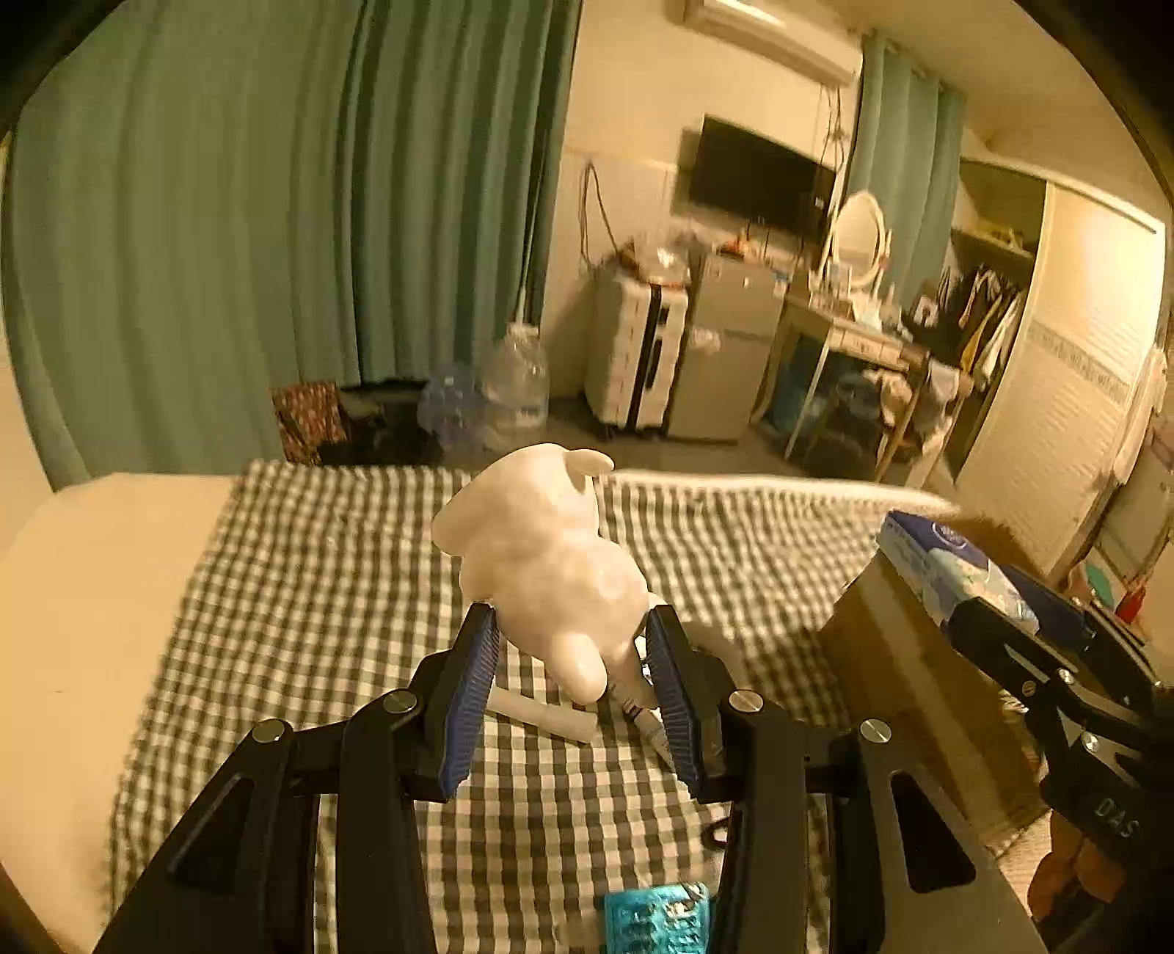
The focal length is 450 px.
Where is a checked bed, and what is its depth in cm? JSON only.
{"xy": [309, 588], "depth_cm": 34.2}
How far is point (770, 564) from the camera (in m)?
0.43
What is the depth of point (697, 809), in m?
0.25
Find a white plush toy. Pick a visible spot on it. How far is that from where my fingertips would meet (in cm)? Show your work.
Where the fingertips would meet: at (567, 620), depth: about 13.1 cm
White plush toy: at (547, 569), depth: about 10.6 cm
Forward = object depth - fingertip depth = 10.6 - 13.1 = -2.5 cm
Right of the fingertips: about -0.5 cm
Down from the fingertips: about -1.9 cm
Straight-line distance = sqrt(forward^2 + right^2 + down^2) = sqrt((-2.5)^2 + (-0.5)^2 + (-1.9)^2) = 3.2 cm
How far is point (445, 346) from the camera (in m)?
1.93
